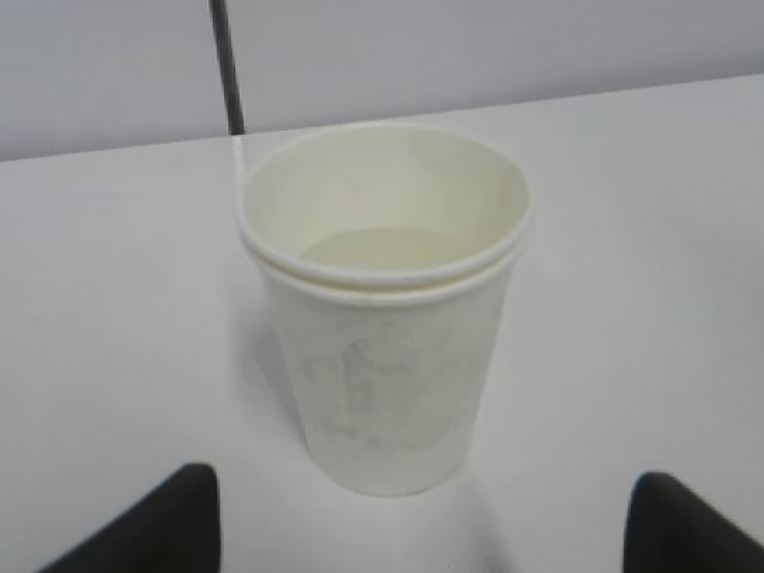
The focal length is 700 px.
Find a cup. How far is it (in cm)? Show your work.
Position in the image: (383, 230)
Endpoints: (315, 462), (409, 124)
Size in the image = √((409 - 315)² + (462 - 124)²) = 351 px
True size ≈ 9.8 cm
Distance = focal length × true size / size in the image = 700 × 9.8 / 351 = 19.5 cm
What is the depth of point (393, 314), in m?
0.146
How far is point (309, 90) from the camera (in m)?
0.380
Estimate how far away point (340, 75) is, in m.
0.381
